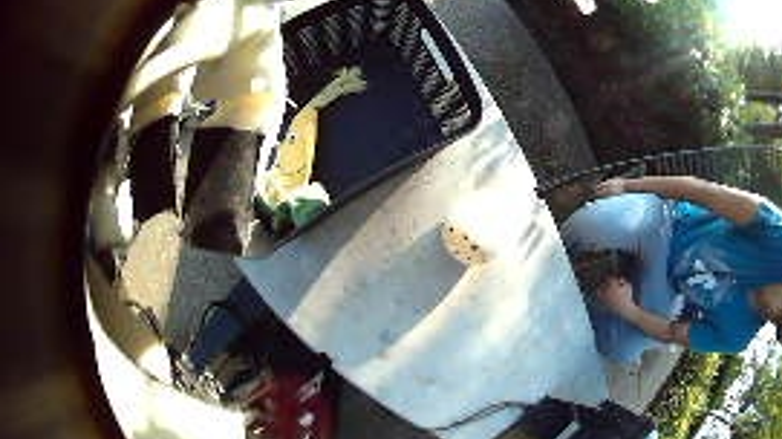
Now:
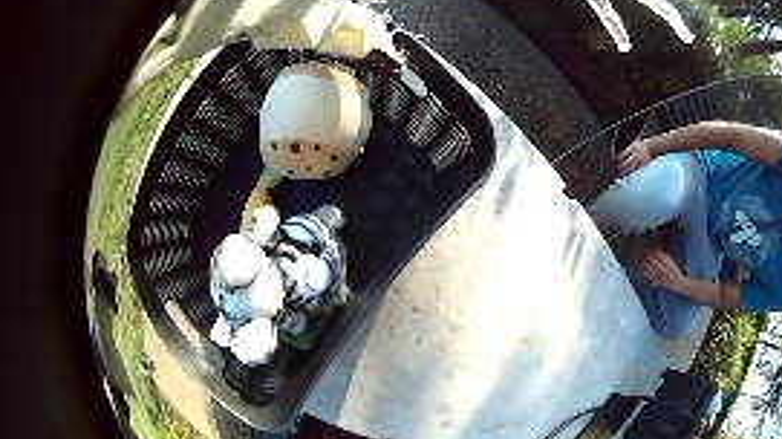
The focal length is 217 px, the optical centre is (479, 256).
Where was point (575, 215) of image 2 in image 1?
[539, 211]
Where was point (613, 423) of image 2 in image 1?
[542, 434]
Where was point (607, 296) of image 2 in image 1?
[555, 292]
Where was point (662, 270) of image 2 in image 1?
[615, 293]
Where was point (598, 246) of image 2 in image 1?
[556, 247]
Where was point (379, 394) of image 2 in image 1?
[335, 299]
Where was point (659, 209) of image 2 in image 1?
[618, 231]
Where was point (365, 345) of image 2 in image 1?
[343, 245]
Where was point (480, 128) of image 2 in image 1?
[476, 109]
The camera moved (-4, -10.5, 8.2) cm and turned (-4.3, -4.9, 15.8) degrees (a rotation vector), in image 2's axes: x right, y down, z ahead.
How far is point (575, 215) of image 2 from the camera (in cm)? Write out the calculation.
Same point in image 1: (539, 211)
Lens distortion: small
With the camera's turn undone = (539, 211) rotated by (4.3, 4.9, -15.8) degrees = (543, 174)
Shift in y = 174 - 215 = -41 px
Pixels from centre = 174 - 256 = -82 px
Depth = (focal length * move down - pixels from centre * move ahead) / shift = (217 * (-10.5) - (-82) * 8.2) / (-41) = (-2278.5 - (-672.4)) / (-41) = -1606.1 / (-41) = 39.2 cm
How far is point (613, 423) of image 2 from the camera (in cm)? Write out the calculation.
Same point in image 1: (542, 434)
Lens distortion: too large to triangulate
Depth ≈ 61.0 cm
